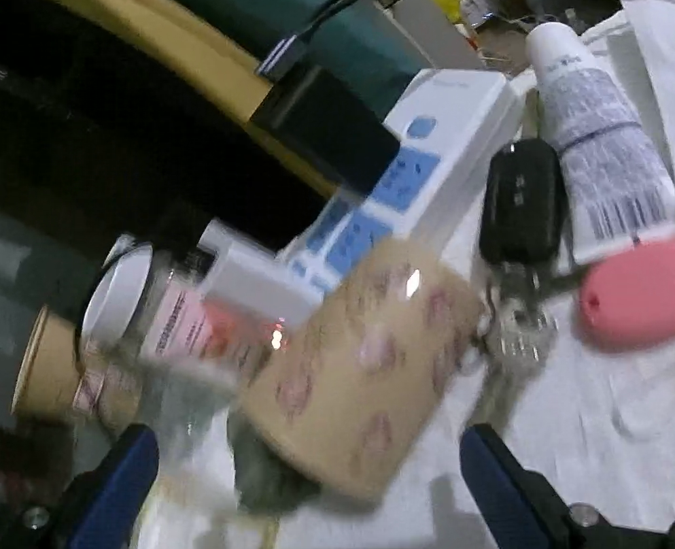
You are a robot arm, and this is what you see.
Depth check: is the point at (187,298) in front of the pink disc from the camera's point of view? True or false?
False.
Find a jar and give the pixel.
(176,312)
Which is closest to the camera between the point at (115,24) and the power strip located at (400,190)?
The power strip located at (400,190).
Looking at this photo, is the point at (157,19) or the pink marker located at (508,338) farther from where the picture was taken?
Not in this picture.
Can you see the white tube? True or false?
True.
